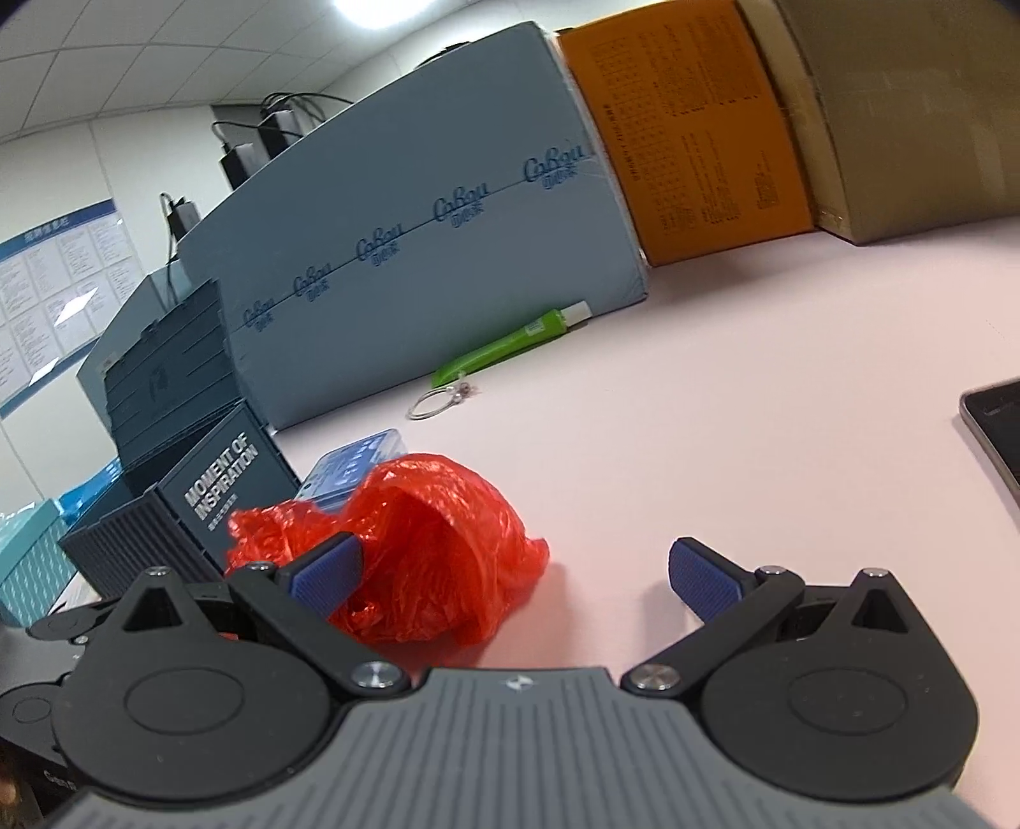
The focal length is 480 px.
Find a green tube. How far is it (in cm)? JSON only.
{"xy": [554, 323], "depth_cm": 39.1}
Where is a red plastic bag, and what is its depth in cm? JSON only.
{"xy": [451, 559], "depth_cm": 13.2}
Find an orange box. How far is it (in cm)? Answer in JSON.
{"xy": [674, 85], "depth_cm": 36.0}
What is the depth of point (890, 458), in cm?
14.0
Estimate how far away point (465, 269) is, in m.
0.40
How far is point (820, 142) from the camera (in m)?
0.30
